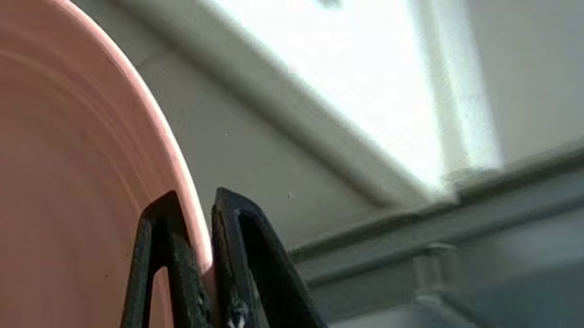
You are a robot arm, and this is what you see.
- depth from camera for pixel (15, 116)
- Around 0.165 m.
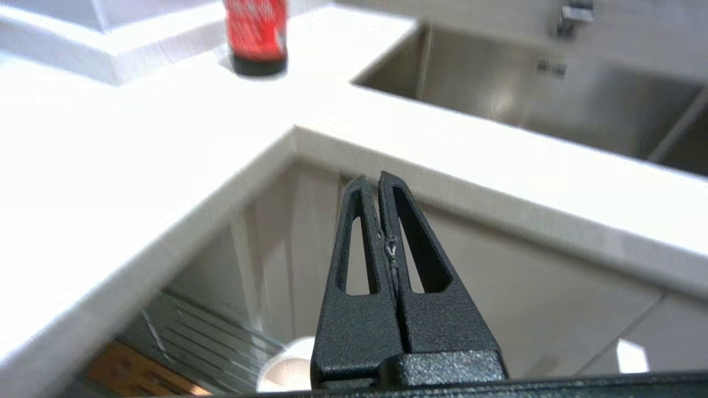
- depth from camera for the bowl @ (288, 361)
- Around 0.444 m.
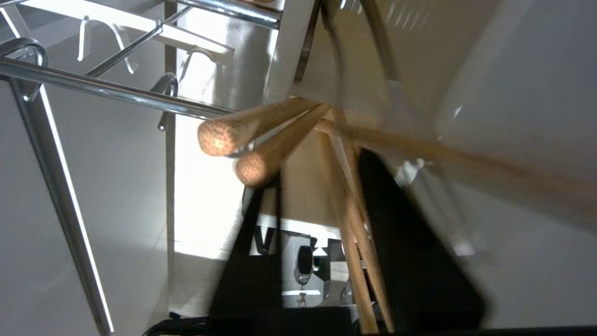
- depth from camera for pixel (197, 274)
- Around 1.387 m.
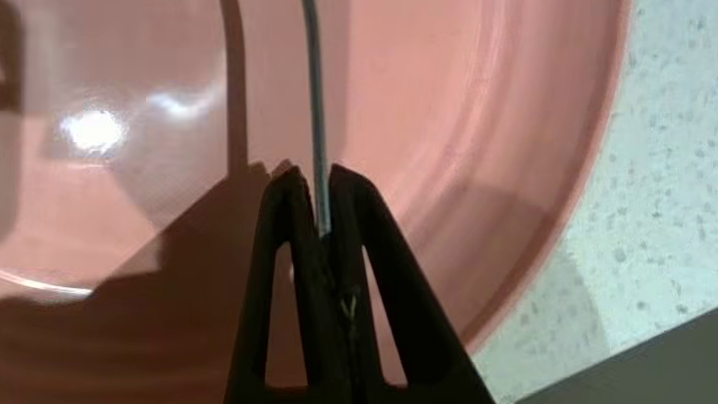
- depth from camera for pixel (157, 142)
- Around 0.126 m.
